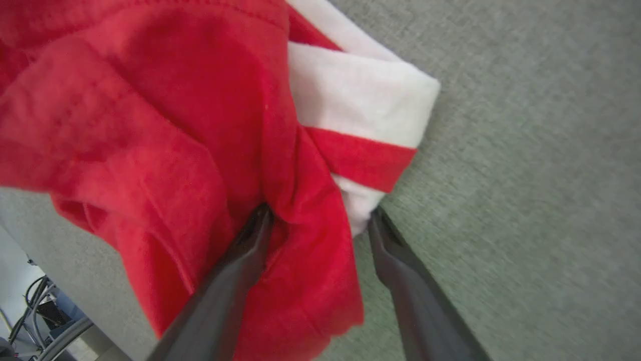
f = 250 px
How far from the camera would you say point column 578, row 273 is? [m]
It's about 0.098 m away.
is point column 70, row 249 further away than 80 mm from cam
Yes
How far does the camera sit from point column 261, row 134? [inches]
It's 3.8 in away.
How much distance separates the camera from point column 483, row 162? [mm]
Close to 100 mm.
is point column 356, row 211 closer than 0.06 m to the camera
No
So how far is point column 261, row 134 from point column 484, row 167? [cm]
Estimated: 9.1 cm.
